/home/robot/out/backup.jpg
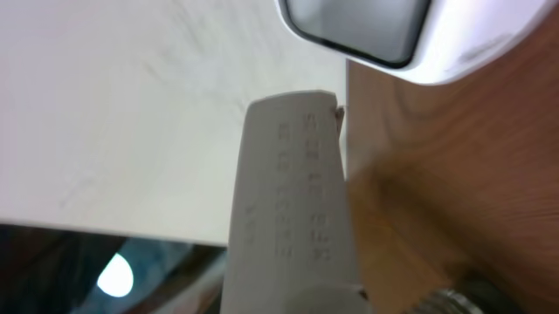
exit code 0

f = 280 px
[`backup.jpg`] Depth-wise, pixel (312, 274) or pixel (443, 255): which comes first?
Pixel (312, 274), it seems.
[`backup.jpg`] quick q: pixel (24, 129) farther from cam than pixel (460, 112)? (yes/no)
No.
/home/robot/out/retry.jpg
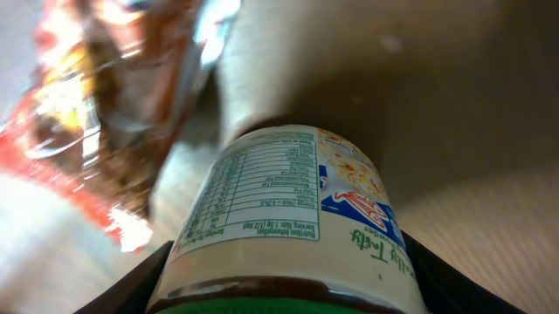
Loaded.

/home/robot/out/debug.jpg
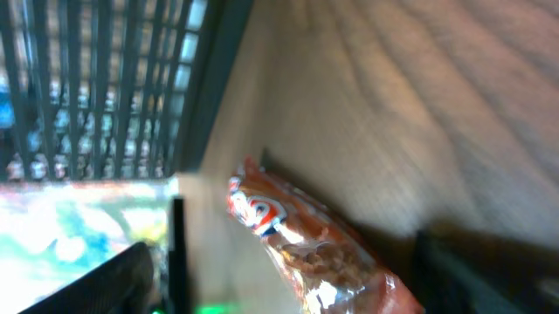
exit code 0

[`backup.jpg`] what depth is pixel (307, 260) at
Pixel (307, 260) sits about 6.4 cm away.
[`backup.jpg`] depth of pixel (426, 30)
Pixel (426, 30) sits about 13.0 cm away.
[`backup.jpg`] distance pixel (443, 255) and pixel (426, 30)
The distance is about 56.7 cm.
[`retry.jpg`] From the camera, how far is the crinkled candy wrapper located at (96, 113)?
Close to 7.6 cm.
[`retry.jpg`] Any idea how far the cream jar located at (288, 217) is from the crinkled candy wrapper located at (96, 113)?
Looks like 5.9 cm.
